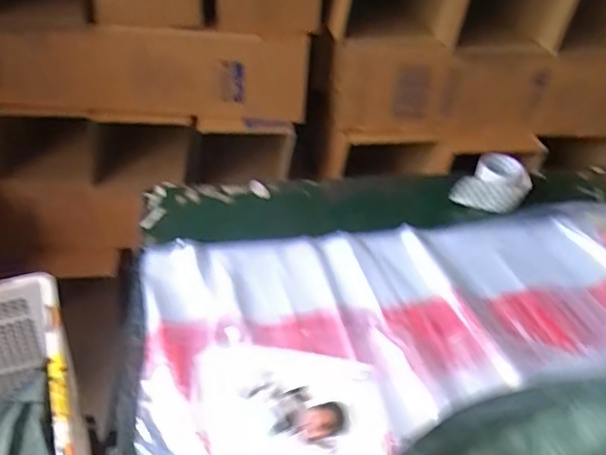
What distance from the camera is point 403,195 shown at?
3.578 feet

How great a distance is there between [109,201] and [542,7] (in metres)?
1.052

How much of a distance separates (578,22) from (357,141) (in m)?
0.500

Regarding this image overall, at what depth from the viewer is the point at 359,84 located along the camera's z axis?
1246mm

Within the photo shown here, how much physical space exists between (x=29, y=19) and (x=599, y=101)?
44.61 inches

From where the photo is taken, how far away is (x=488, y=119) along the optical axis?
130.1 cm

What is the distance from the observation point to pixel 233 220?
1028 mm

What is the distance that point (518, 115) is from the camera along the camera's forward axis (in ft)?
4.235

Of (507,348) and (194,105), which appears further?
(194,105)

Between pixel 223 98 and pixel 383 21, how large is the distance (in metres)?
0.362

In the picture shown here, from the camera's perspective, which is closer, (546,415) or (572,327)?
(546,415)

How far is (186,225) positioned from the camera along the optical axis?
1.006m

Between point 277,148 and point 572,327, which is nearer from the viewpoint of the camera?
point 572,327

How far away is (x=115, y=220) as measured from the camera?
57.30 inches

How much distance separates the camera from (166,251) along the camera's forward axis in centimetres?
90.7

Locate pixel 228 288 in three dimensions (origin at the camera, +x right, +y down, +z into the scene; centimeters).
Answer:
(-11.2, 9.2, 86.1)

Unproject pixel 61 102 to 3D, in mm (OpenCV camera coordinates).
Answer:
(-478, -248, 1132)

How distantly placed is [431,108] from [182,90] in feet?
1.780

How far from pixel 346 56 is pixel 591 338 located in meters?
0.721

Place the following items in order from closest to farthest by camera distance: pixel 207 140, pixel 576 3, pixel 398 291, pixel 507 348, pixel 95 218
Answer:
pixel 507 348
pixel 398 291
pixel 576 3
pixel 207 140
pixel 95 218

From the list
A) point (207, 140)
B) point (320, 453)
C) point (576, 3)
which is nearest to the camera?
point (320, 453)

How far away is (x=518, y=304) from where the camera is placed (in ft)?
2.817

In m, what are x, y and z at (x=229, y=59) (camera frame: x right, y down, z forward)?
(-0.144, -0.332, 1.128)
